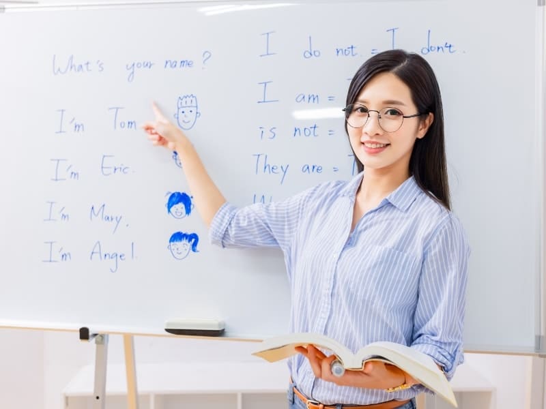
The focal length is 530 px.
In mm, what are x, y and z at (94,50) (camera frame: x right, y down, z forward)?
(-462, -398, 1378)

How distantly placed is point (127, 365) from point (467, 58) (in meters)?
1.21

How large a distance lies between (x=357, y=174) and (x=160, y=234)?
1.72 feet

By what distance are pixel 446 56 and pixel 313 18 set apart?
1.07 ft

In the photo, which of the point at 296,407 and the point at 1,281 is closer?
the point at 296,407

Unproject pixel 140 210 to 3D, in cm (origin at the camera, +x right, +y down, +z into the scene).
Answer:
(-34, 1, 137)

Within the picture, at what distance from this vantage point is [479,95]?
4.03ft

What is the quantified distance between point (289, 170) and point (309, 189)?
10cm

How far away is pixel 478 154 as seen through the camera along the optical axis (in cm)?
124

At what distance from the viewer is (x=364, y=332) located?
3.38 feet

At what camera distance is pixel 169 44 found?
4.42ft

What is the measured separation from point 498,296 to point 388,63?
0.60 m

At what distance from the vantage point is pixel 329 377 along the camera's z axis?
0.95 meters

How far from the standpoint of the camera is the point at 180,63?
1.35 metres

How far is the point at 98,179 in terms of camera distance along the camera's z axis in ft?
4.55

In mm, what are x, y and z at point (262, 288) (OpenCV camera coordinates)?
(-27, 210, 1334)

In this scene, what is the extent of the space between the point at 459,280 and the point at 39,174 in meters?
1.08

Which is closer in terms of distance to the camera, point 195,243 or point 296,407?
point 296,407

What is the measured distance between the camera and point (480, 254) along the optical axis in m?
1.24

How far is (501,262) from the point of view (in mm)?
1230
